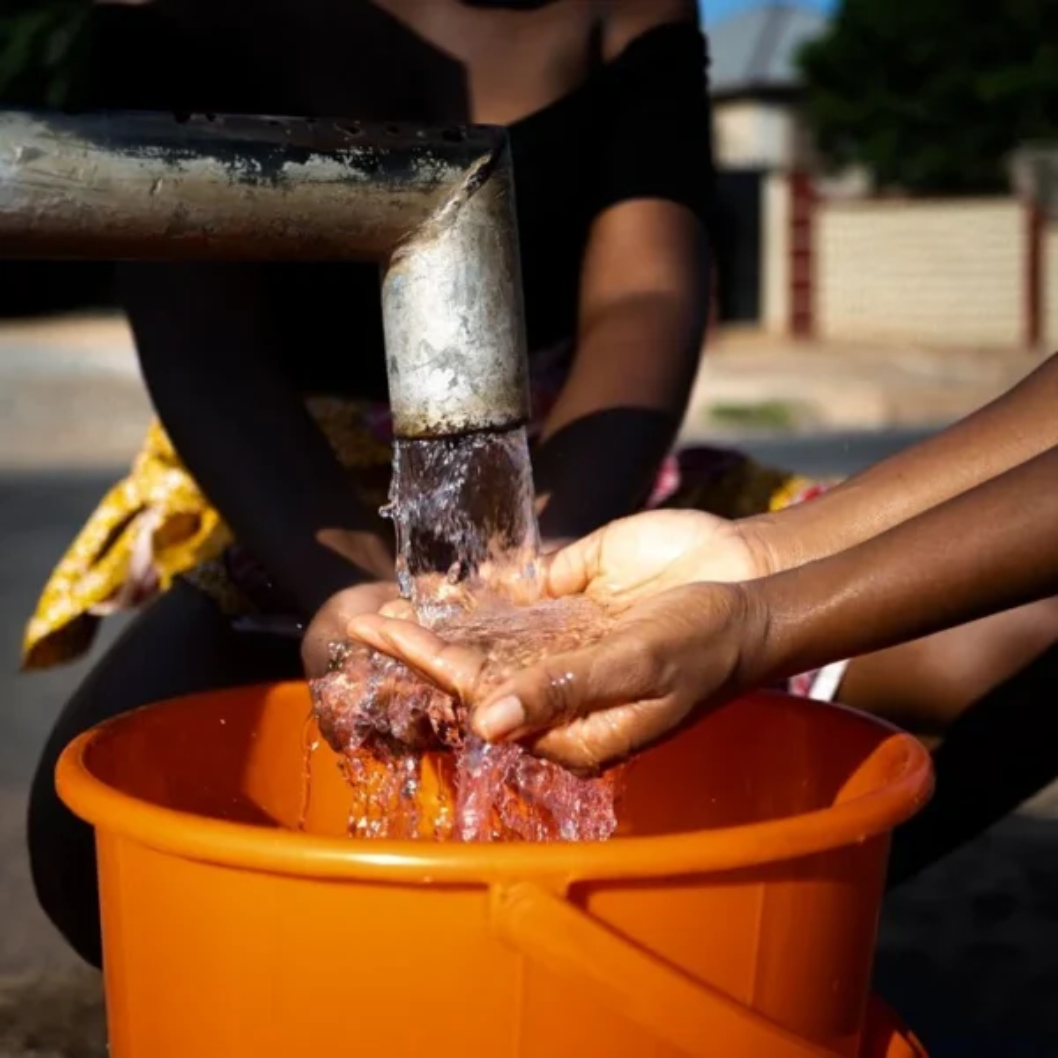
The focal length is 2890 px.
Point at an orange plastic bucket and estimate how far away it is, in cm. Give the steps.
Pixel: (496, 917)
Edge pixels: (101, 896), (877, 896)
Apparent size = 877 - 101 = 776 px
True size ≈ 27.5 cm
Distance from the camera = focal length * true size / apparent size = 2890 * 27.5 / 776 = 102.4 cm
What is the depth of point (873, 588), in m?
1.079
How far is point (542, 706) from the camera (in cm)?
103.4
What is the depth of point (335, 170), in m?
1.074
